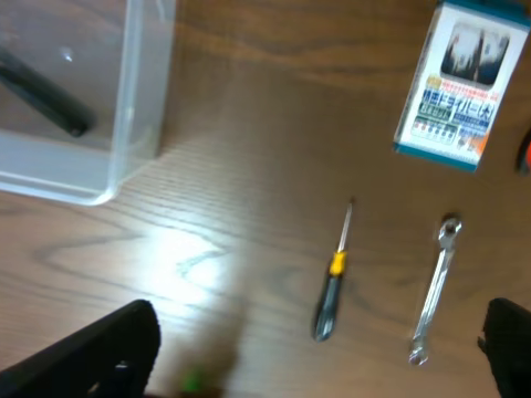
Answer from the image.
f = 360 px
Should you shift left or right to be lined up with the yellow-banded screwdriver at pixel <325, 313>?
Right.
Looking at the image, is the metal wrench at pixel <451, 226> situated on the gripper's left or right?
Right.
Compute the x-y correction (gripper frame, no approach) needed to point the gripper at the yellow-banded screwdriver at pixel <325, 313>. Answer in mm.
10 millimeters right, 184 millimeters down.
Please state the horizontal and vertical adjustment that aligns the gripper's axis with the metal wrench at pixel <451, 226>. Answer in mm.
135 millimeters right, 102 millimeters down.
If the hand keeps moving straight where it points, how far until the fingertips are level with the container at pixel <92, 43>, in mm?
Approximately 261 millimeters.
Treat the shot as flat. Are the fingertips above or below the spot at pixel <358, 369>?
Above.
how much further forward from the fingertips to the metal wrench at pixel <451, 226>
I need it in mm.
Approximately 240 millimeters.
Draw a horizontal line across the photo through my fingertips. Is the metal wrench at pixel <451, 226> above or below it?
Above.
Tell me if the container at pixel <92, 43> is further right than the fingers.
No.
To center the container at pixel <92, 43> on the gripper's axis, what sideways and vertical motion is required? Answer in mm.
194 millimeters left, 65 millimeters up.
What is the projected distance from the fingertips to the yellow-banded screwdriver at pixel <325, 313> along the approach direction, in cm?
Approximately 20.8 centimeters.
